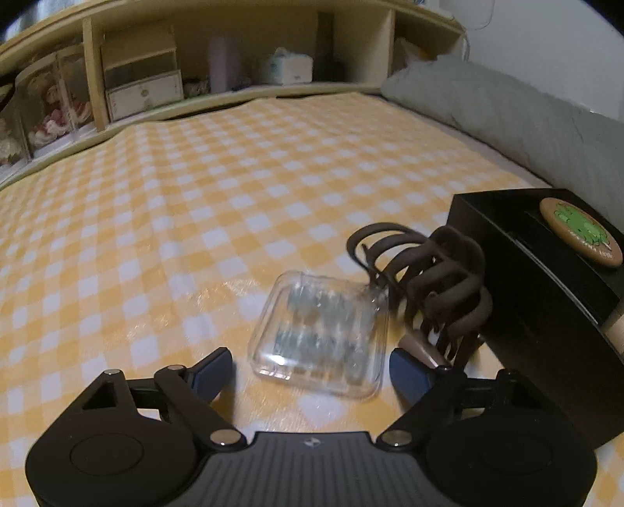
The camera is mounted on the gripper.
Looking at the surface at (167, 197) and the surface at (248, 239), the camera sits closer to the surface at (248, 239).
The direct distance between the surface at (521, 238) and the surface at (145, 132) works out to 53.6 cm.
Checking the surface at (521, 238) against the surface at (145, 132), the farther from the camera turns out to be the surface at (145, 132).
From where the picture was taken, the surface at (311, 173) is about 30.9 cm away.
